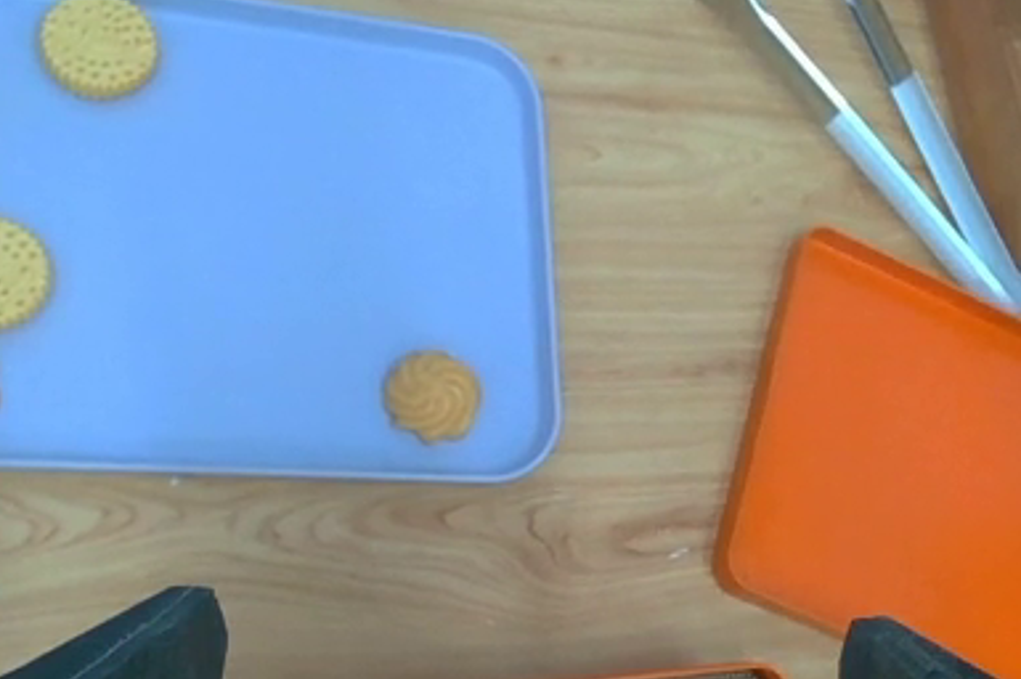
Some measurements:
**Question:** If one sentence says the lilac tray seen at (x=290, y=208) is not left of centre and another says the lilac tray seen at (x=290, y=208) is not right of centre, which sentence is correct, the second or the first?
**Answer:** the second

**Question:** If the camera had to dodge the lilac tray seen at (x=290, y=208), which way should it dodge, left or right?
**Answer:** right

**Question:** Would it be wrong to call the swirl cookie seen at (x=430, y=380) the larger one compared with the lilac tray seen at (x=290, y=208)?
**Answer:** yes

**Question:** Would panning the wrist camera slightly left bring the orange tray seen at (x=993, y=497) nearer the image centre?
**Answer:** no

